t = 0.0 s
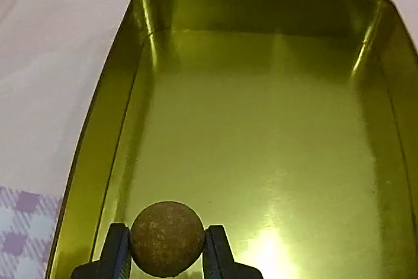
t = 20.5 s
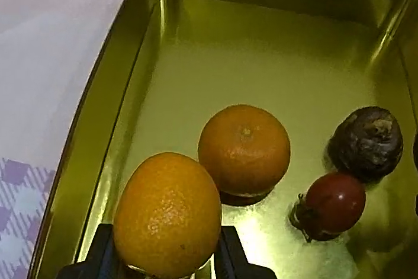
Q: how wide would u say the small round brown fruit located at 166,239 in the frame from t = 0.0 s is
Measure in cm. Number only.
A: 2.4
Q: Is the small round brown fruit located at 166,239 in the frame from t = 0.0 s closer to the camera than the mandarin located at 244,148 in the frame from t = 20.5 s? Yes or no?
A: yes
